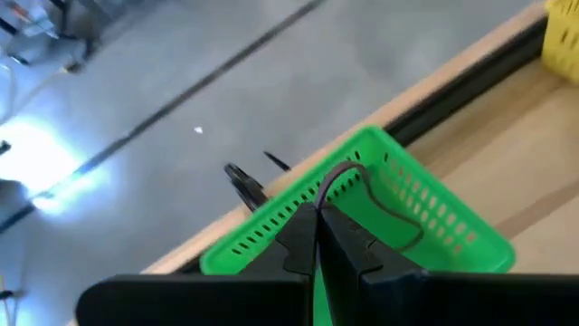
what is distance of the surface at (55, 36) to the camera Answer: 2.338 meters.
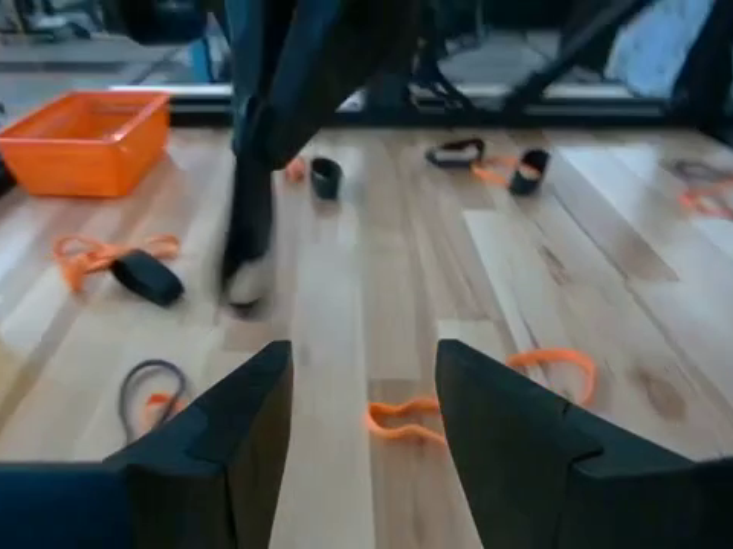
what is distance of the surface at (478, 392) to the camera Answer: 0.085 meters.
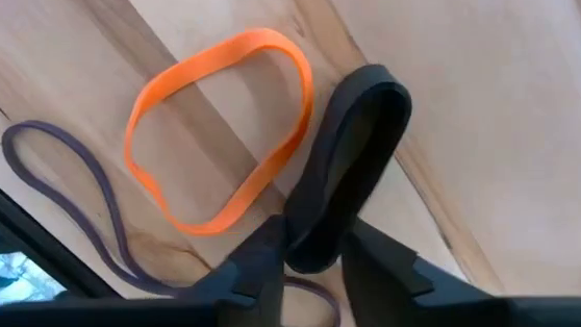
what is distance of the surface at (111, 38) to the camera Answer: 0.094 meters.
